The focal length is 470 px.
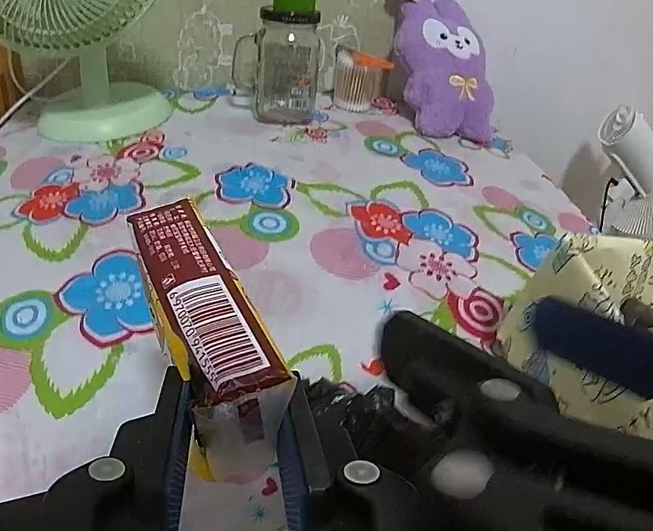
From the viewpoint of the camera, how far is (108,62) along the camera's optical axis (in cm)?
57.2

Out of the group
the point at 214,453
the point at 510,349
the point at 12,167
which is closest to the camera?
the point at 214,453

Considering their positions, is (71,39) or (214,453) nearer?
(214,453)

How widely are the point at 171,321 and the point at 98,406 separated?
0.161m

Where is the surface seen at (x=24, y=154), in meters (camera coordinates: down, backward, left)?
(-0.125, -0.425, 0.327)

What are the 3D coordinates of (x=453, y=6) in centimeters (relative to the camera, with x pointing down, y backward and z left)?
(-37.9, -60.7, -20.9)

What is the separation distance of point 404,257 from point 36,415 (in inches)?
11.23

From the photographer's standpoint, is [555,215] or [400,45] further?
[400,45]

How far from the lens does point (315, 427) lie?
95mm

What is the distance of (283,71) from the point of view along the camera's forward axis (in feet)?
1.666

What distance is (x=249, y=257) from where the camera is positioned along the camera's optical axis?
34.3cm

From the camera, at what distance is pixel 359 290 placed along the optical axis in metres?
0.333

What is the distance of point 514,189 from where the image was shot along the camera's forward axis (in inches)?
20.25

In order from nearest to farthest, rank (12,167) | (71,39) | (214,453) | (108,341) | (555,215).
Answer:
(214,453) → (108,341) → (71,39) → (12,167) → (555,215)

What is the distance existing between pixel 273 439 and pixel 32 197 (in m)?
0.377

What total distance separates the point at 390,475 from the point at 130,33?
663 mm

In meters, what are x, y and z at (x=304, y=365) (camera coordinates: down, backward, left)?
(0.059, -0.273, 0.012)

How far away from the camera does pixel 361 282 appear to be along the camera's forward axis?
0.340 meters

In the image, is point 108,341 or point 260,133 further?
point 260,133

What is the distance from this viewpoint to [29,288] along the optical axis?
278 mm

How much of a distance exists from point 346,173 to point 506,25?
45.8cm

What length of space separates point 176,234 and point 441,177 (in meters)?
0.425

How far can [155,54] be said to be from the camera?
585mm
